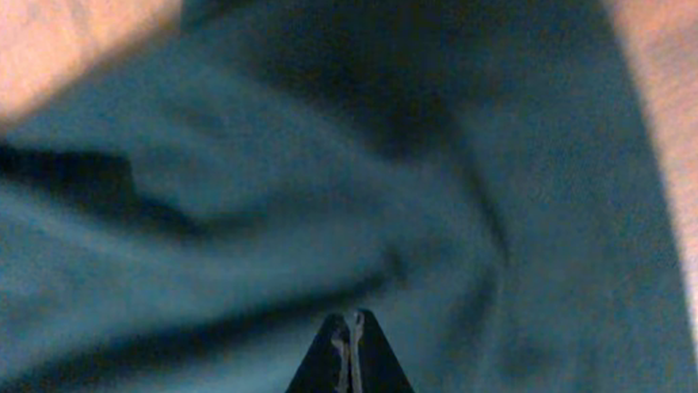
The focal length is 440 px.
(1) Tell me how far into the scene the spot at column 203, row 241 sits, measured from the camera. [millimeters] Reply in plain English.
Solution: I'd say 172 mm.
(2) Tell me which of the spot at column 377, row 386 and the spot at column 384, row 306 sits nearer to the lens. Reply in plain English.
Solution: Closer: the spot at column 377, row 386
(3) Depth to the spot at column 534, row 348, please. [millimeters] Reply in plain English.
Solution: Looks like 156 mm.
